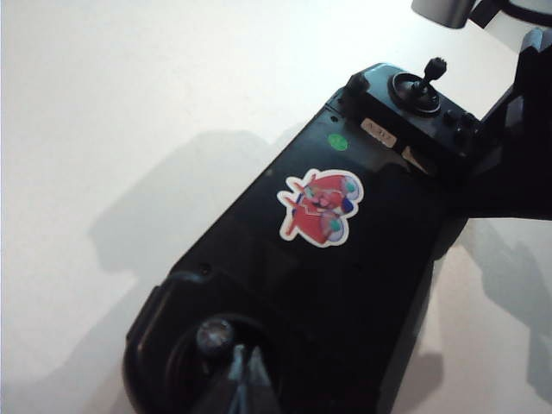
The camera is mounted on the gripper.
What's the camera's distance to the spot at (113, 71) (millimetres)?

Approx. 194mm

How far into the scene is the spot at (398, 285), counting from the camera (millimetres)?

Approx. 154mm

Which one is more in the foreground, the spot at (492, 340) or the spot at (392, 290)?

The spot at (392, 290)

Please determine how far apart the spot at (392, 290) and the spot at (398, 285) are. I need it in millimetres.

Approx. 4mm

Could you estimate how far the spot at (137, 247) is from the camera (millimetres)?

Approx. 155mm

